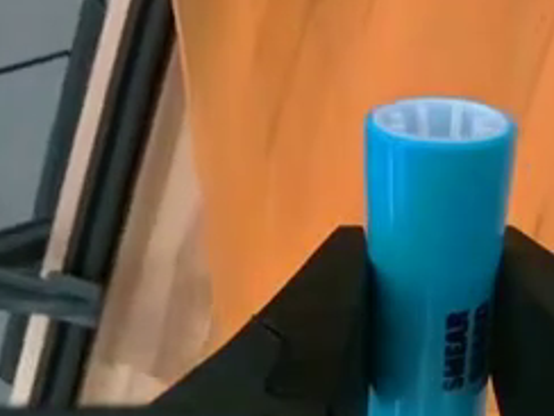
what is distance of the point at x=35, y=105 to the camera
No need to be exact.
1396 millimetres.

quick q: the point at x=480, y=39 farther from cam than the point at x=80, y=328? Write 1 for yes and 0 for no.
0

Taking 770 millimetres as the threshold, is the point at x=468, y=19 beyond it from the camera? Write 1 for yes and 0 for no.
0

